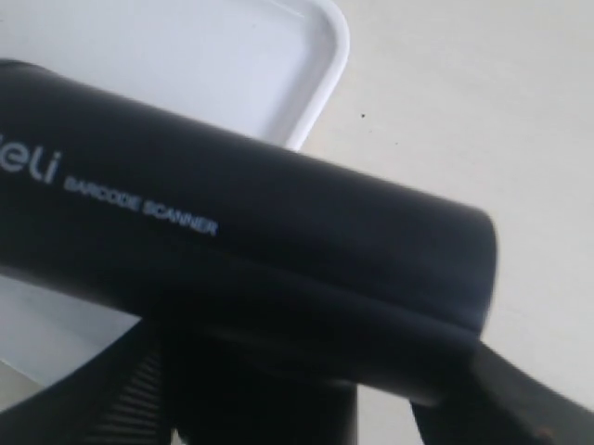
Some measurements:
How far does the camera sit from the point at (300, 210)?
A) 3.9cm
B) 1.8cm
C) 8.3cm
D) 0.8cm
C
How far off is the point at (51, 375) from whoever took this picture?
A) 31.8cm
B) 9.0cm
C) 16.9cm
C
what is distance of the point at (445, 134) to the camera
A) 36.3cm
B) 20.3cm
B
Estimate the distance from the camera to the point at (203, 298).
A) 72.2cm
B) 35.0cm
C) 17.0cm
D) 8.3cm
D
